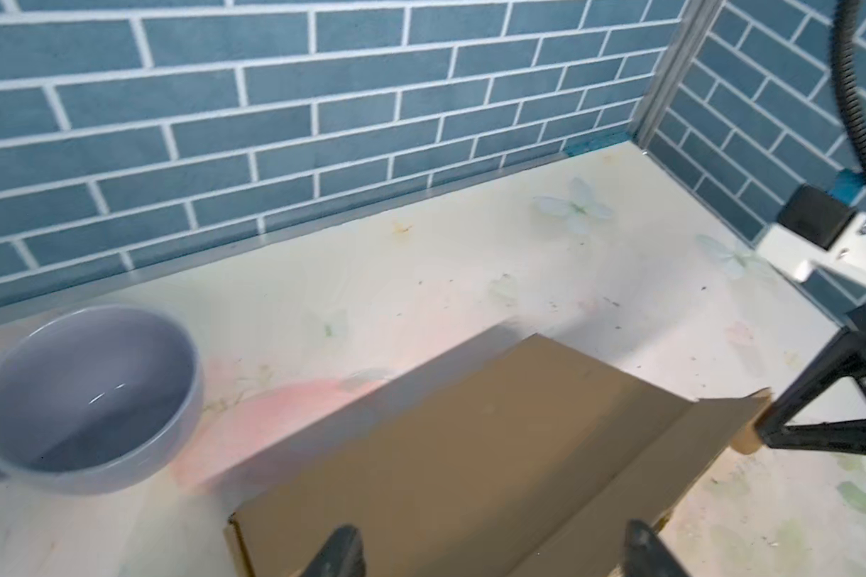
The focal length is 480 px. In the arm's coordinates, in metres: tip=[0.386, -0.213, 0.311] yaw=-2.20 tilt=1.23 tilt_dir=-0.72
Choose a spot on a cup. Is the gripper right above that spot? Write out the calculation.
Cup: at (88, 400)
Going straight down, the gripper lands: below the picture
Offset right in the picture ≈ -0.237 m
Offset up in the picture ≈ 0.158 m
Picture right, in the arm's axes = (cos(yaw), sin(yaw)) = (cos(-2.20), sin(-2.20)) = (-0.589, -0.808)
Picture up, in the arm's axes = (-sin(yaw), cos(yaw)) = (0.808, -0.589)
Move = offset right · picture right + offset up · picture up = -0.237 · (-0.589, -0.808) + 0.158 · (0.808, -0.589) = (0.267, 0.098) m
New position = tip + move = (0.386, -0.213) + (0.267, 0.098) = (0.653, -0.115) m
Distance to move = √(0.267² + 0.098²) = 0.284 m
Lined up (within 0.02 m)? 0.284 ≥ 0.02, so no
